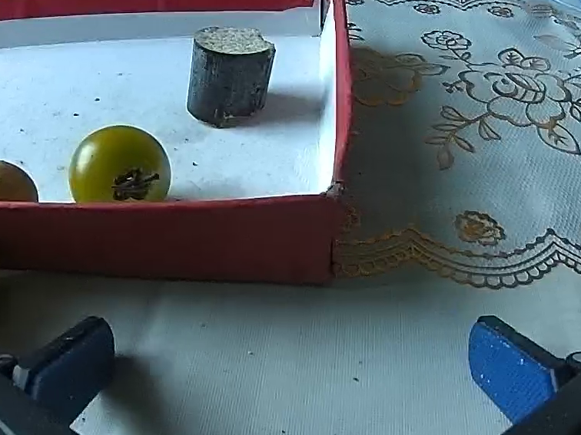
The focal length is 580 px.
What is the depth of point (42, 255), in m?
0.16
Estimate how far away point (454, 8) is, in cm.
37.0
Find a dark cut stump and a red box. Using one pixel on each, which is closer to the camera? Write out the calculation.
Dark cut stump: at (229, 87), depth: about 23.4 cm
Red box: at (174, 225), depth: about 15.6 cm
Compare the depths: 15.6 < 23.4
Answer: red box
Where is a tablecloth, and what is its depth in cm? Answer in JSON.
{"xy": [567, 167], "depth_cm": 22.5}
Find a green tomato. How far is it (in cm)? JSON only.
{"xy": [120, 165], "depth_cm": 17.5}
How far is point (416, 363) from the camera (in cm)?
15.2
